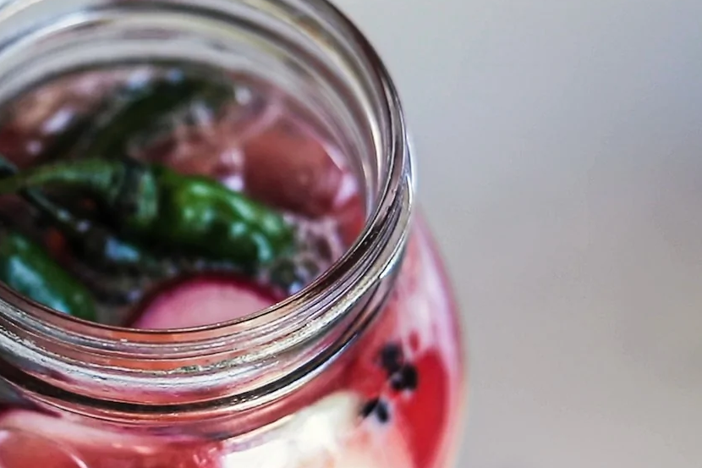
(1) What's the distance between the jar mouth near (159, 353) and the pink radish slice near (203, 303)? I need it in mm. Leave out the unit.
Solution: 41
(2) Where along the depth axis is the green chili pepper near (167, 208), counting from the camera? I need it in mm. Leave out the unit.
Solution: 309
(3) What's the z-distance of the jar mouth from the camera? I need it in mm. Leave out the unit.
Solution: 269
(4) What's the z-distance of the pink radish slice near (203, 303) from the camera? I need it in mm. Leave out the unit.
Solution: 309
